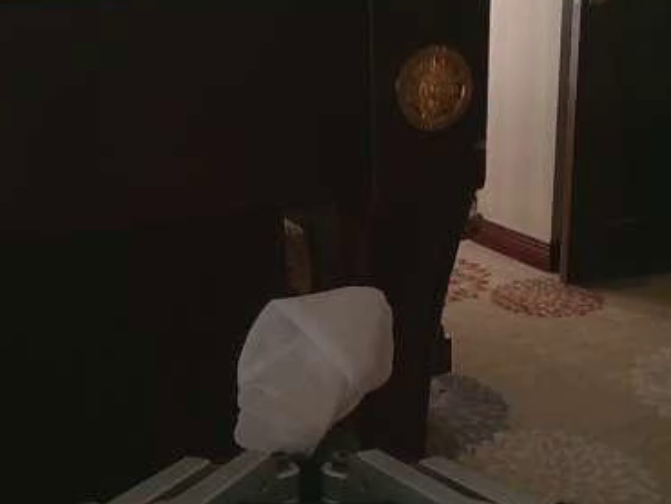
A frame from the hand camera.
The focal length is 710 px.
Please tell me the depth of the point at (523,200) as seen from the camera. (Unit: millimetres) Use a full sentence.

Looking through the camera, the point at (523,200) is about 2283mm away.

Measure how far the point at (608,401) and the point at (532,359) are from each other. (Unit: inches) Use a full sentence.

The distance from the point at (608,401) to the point at (532,359) is 8.7in.

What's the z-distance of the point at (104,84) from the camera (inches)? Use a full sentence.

The range from the camera to the point at (104,84) is 12.2in.

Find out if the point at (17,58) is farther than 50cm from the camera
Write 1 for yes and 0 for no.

0

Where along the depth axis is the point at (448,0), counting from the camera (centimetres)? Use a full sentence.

In camera coordinates, the point at (448,0) has a depth of 36.3cm.

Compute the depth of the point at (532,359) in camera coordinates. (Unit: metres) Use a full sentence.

The z-distance from the camera to the point at (532,359) is 1.644m.

